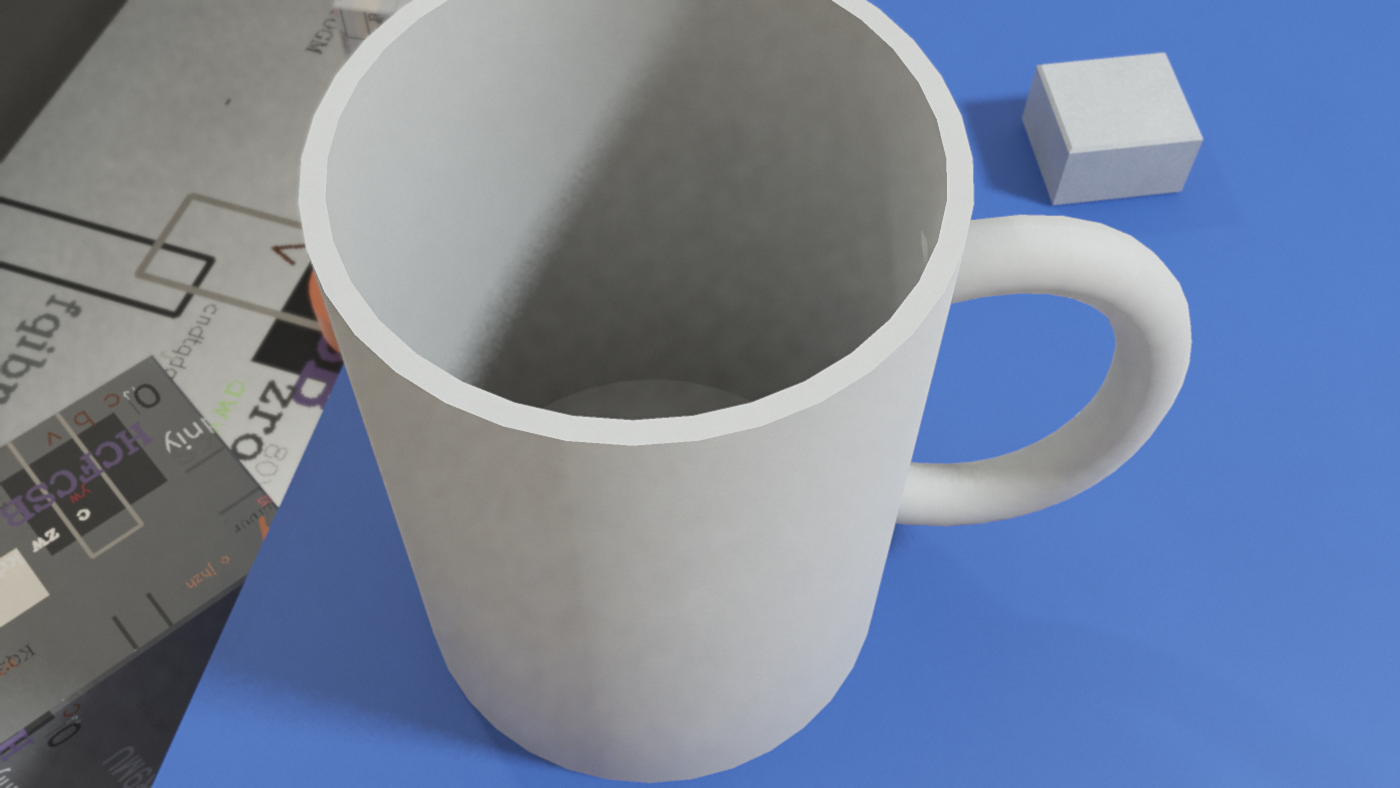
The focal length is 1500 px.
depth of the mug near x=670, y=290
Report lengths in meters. 0.252
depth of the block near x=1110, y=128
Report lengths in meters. 0.292
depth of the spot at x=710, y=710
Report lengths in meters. 0.215
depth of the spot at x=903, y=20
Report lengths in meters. 0.332
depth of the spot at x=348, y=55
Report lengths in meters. 0.612
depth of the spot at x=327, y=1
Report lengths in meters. 0.688
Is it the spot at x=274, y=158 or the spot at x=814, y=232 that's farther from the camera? spot at x=274, y=158
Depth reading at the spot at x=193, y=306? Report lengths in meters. 0.593
